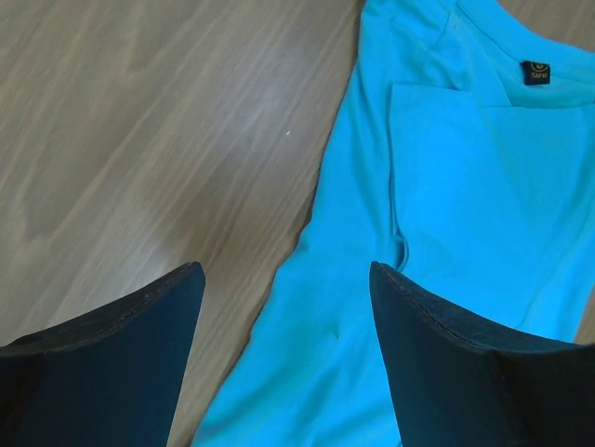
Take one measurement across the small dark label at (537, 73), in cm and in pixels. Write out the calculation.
Real span ~ 1.8 cm
Endpoints: (523, 73), (549, 73)
Span in pixels = 549 - 523 = 26 px
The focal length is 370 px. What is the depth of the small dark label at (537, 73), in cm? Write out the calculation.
Distance = focal length * real span / span in pixels = 370 * 1.8 / 26 = 25.6 cm
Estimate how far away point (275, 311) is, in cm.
22.5
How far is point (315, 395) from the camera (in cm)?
23.2
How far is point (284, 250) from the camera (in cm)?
22.8
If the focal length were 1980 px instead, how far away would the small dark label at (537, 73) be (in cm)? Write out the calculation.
Distance = focal length * real span / span in pixels = 1980 * 1.8 / 26 = 137.1 cm
